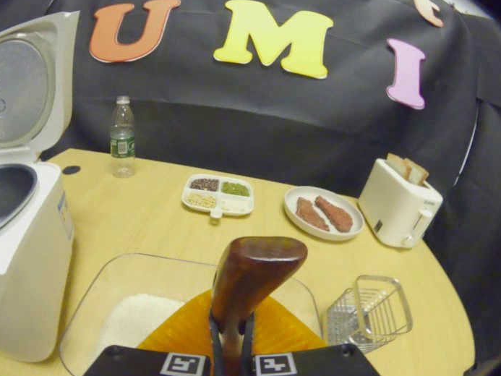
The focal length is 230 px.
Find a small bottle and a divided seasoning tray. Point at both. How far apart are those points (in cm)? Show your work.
Small bottle: at (122, 118), depth ~ 47.4 cm
Divided seasoning tray: at (215, 194), depth ~ 52.3 cm
Offset across the image ~ 29.9 cm
Depth offset = 52.3 - 47.4 = 4.9 cm
Total distance = sqrt(offset across the image**2 + depth offset**2) = sqrt(29.9**2 + 4.9**2) = 30.3 cm
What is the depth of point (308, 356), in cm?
6.3
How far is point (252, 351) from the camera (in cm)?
7.5
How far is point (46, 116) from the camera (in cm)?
21.8
